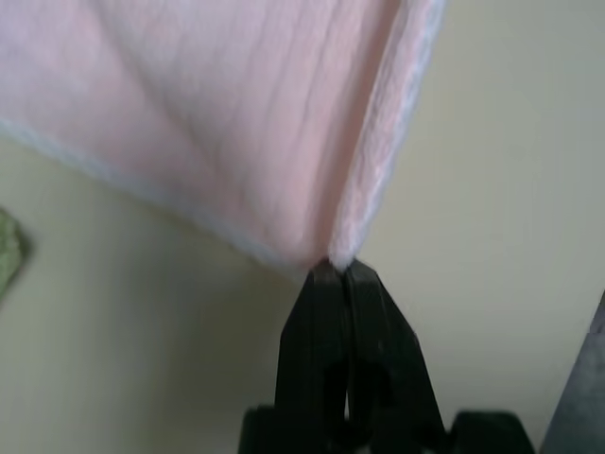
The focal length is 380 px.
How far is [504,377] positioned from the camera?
0.169m

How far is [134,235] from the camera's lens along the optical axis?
15.1 cm

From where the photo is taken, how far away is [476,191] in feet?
0.534

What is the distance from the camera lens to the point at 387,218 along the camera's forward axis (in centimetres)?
16.0

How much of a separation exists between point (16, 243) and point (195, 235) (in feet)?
0.229

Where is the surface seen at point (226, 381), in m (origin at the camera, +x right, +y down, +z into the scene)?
(-0.032, 0.064, 0.157)

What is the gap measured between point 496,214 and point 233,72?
126 mm

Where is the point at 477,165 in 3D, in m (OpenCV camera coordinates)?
(0.077, -0.029, 0.162)

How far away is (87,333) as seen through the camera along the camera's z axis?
0.493ft

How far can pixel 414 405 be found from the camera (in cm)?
6.5

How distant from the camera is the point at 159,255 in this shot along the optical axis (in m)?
0.152

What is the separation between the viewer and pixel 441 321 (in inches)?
6.48

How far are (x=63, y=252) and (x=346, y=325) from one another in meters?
0.125

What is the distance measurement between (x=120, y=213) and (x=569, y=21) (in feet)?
0.688

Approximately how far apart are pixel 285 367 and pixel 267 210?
73 mm

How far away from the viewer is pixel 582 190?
6.59 inches

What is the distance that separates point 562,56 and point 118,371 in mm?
234

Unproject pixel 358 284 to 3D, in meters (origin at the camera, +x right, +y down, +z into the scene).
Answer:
(0.014, 0.013, 0.094)
